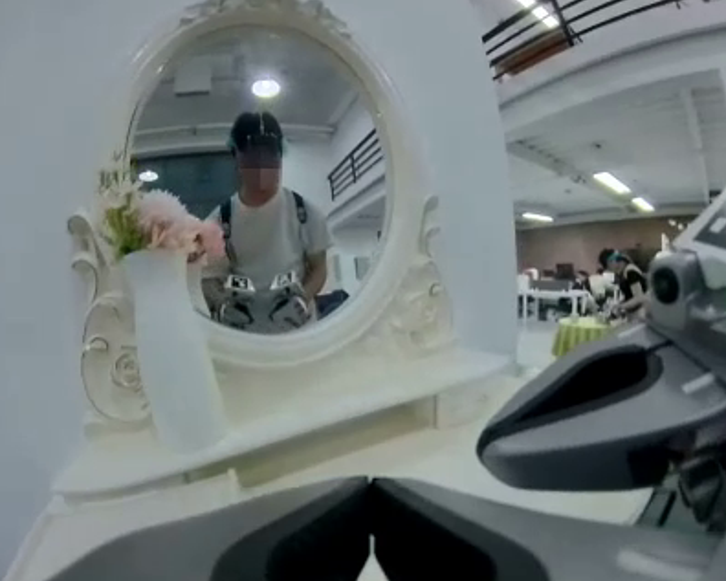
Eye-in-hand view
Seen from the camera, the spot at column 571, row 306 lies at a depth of 450 cm.
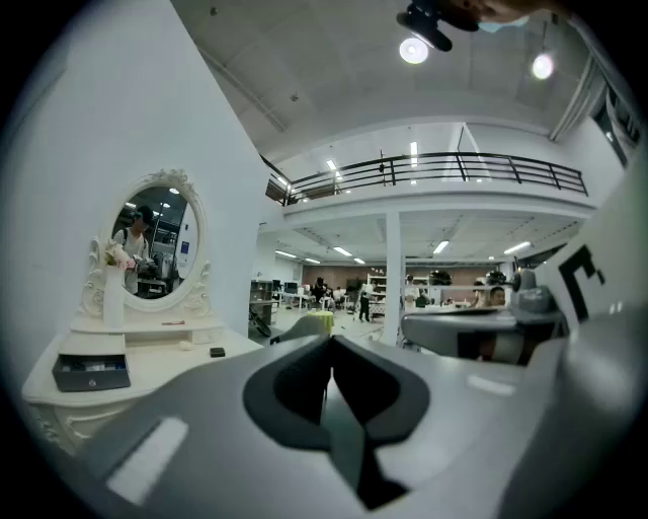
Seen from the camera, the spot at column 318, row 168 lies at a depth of 513 cm.
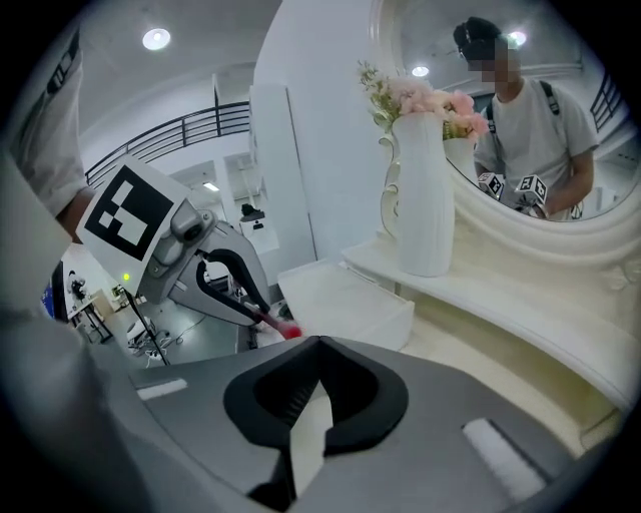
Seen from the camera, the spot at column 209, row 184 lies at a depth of 296 cm.
